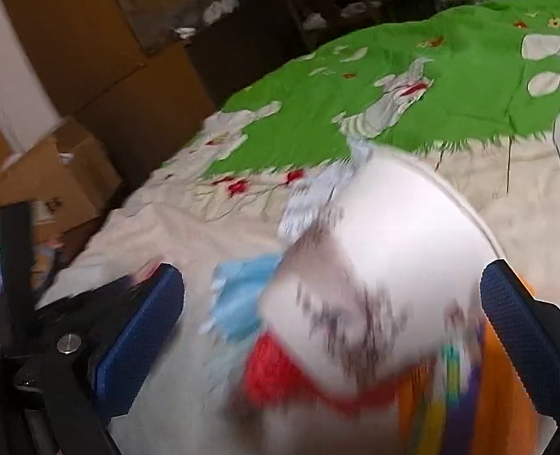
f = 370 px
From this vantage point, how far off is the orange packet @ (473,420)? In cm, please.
10.8 cm

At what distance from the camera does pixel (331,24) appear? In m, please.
1.577 m

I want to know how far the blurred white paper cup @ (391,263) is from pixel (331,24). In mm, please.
1771 mm

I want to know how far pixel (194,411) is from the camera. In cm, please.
21.2 cm

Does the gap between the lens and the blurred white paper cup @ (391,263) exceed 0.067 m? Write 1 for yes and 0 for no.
1

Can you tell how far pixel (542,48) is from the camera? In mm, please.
297 mm

